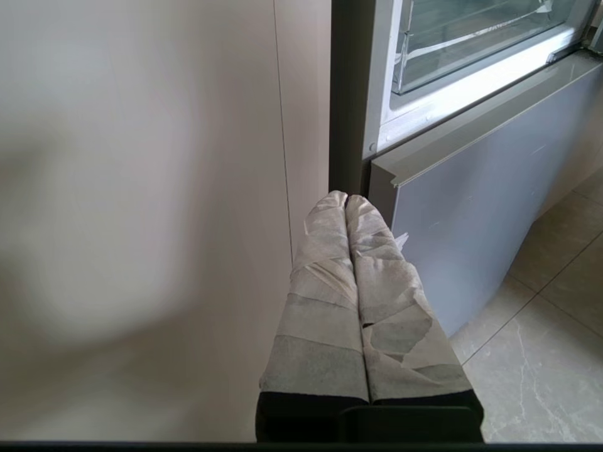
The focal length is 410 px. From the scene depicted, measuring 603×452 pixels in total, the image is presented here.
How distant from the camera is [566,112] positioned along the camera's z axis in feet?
2.485

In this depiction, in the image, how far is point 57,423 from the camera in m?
0.481

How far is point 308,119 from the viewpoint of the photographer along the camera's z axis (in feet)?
1.532

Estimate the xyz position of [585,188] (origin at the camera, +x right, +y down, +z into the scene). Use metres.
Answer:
(1.167, -0.157, 1.686)

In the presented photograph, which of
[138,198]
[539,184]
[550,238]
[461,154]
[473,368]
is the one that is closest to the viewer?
[138,198]

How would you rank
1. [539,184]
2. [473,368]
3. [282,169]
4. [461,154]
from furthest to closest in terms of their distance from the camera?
[473,368], [539,184], [461,154], [282,169]

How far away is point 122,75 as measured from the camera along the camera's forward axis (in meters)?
0.313

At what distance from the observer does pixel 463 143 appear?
57.4 cm

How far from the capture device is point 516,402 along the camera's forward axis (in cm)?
111.5

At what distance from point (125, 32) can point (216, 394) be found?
569 millimetres

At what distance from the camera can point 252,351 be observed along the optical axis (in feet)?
2.227

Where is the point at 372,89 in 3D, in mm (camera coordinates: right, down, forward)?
(81, -157, 476)

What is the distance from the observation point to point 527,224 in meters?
1.030

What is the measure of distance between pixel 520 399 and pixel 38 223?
1225 millimetres

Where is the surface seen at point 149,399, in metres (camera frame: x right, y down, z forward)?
(-0.211, 0.240, 0.573)

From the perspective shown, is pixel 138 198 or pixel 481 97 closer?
pixel 138 198

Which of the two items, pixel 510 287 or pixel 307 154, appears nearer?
pixel 307 154

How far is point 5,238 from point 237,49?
24.1 centimetres

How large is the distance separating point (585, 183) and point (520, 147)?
1289 millimetres

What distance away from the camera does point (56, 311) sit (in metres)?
0.393

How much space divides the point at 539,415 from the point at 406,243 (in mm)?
837

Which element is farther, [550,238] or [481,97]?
[550,238]

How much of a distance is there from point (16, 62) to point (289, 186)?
0.977 feet
